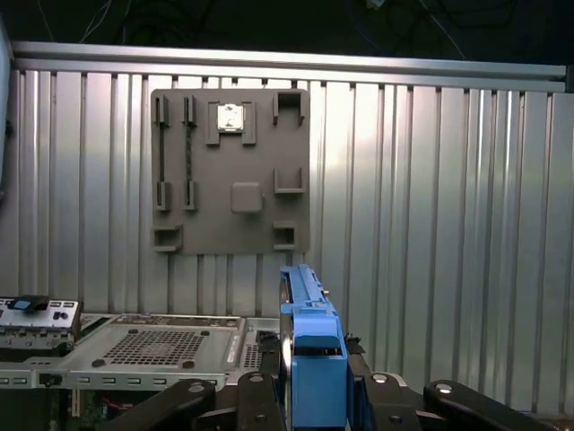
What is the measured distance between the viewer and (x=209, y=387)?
101mm

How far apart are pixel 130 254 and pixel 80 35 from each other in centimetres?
116.9

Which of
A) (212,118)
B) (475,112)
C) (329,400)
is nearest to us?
(329,400)

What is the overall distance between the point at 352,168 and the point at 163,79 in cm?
27.7

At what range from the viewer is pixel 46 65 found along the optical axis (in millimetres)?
458

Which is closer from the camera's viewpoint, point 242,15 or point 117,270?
point 117,270

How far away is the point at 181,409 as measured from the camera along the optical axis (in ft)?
0.303

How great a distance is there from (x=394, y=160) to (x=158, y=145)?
0.313 metres

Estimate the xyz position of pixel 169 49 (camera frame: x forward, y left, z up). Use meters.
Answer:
(0.465, 0.156, 0.224)

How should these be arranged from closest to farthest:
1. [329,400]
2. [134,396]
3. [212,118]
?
[329,400] → [134,396] → [212,118]

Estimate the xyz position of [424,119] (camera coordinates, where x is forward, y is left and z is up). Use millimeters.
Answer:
(482, -188, 136)

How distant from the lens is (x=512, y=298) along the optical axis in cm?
49.5

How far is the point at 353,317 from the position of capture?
486 millimetres

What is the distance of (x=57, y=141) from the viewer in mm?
463

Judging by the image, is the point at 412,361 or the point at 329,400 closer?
the point at 329,400

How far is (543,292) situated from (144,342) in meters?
0.528

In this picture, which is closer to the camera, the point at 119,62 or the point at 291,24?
the point at 119,62

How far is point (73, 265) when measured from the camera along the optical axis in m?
0.470

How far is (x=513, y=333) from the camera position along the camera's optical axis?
49.6 cm

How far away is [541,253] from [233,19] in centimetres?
121.1

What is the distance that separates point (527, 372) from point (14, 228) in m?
0.734

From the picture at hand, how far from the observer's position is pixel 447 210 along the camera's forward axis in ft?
1.596

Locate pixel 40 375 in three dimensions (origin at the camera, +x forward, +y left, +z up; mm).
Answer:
(302, 212, -134)
